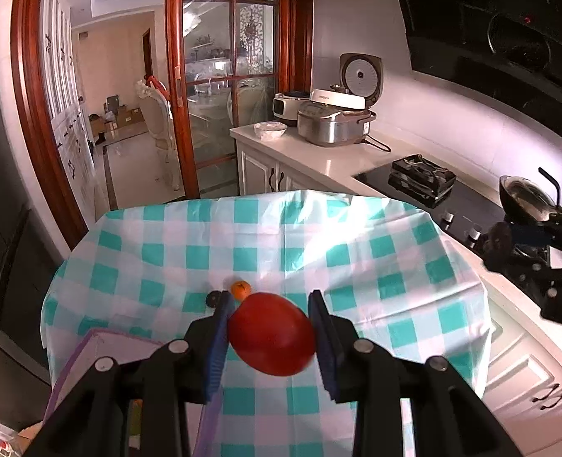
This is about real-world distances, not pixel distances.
[INFO] measured distance pixel (152, 325) to pixel (146, 144): 380.1 cm
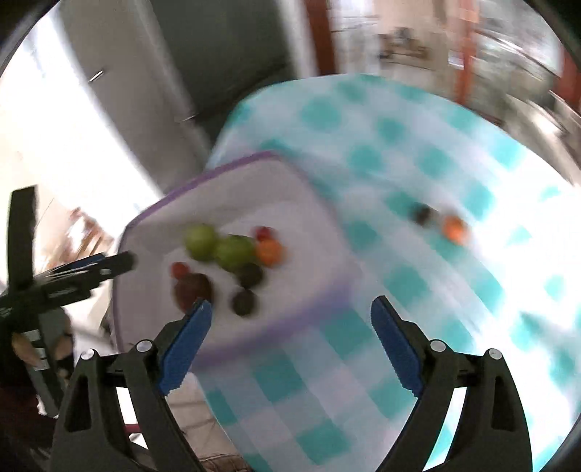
[INFO] measured distance pixel (287, 108) to pixel (422, 129): 25.9 cm
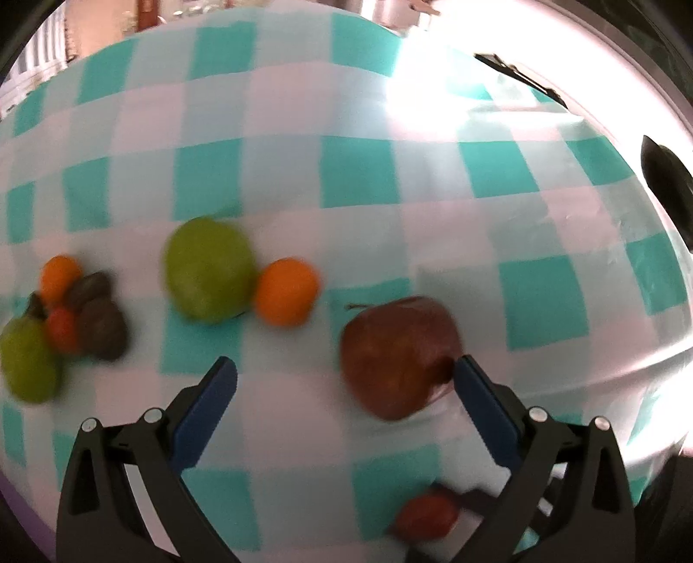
[INFO] measured distance pixel (481, 480) to pixel (361, 467): 8.2 cm
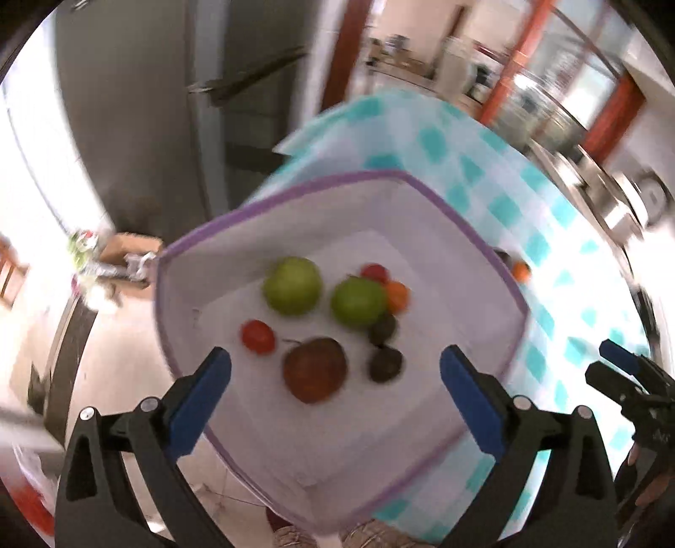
[INFO] measured distance pixel (401, 104) to pixel (252, 331): 33.1 cm
